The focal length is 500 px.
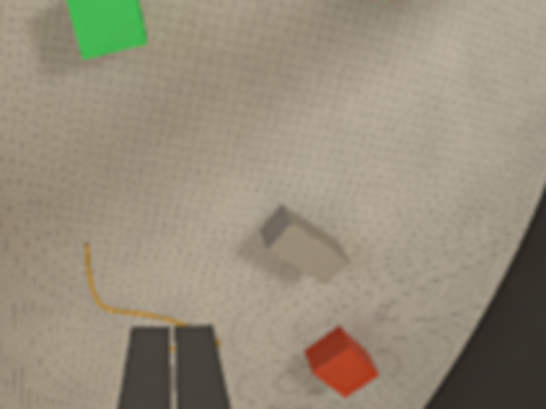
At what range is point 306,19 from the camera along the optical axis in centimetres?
39.3

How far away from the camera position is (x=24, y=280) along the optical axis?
452mm

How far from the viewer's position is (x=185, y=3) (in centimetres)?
36.4

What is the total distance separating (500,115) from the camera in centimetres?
48.5

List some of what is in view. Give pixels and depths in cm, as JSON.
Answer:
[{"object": "box", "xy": [340, 363], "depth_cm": 54.2}, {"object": "cube", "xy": [107, 19], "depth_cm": 31.2}]

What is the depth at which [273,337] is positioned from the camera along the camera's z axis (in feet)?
1.82

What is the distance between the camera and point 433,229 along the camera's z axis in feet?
1.74

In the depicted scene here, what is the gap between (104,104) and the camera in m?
0.39

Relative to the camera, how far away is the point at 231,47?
0.39 metres
